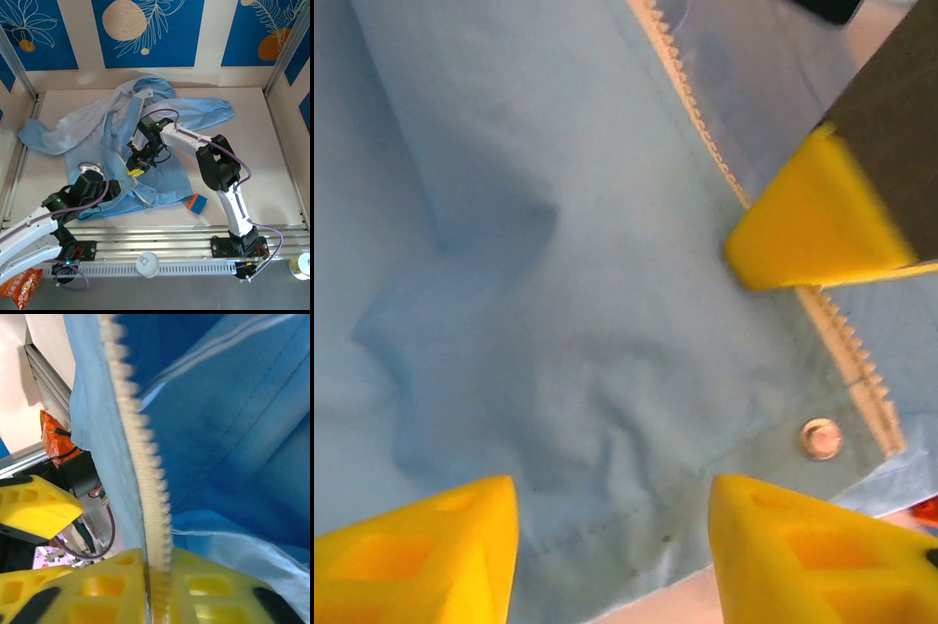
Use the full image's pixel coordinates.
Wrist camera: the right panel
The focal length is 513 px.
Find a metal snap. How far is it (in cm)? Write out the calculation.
Pixel: (821, 438)
Edge pixels: (821, 417), (821, 460)
Span in the image = 460 - 417 = 43 px
Physical span ~ 1.1 cm
Distance = focal length * physical span / span in the image = 513 * 1.1 / 43 = 13.1 cm
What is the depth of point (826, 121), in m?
0.11
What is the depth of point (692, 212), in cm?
14.7
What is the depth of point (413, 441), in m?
0.16
